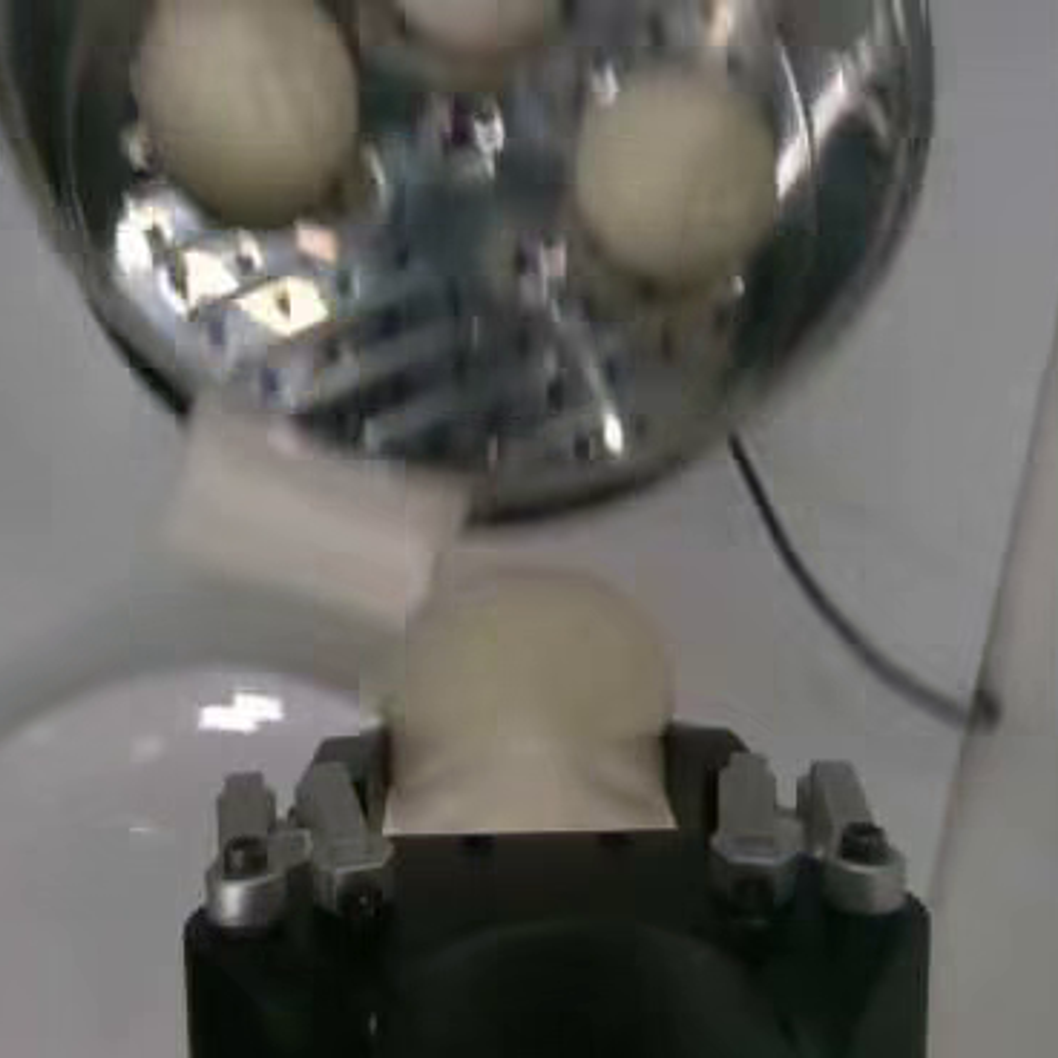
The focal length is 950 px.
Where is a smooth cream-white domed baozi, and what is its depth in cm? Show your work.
Pixel: (245, 70)
Edge pixels: (139, 113), (355, 113)
Size in pixels = 355 - 139 = 216 px
Physical size ≈ 7.4 cm
Depth = focal length * physical size / size in pixels = 950 * 7.4 / 216 = 32.5 cm
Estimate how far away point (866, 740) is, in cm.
50.5
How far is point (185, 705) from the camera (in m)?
0.435
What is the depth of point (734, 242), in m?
0.345
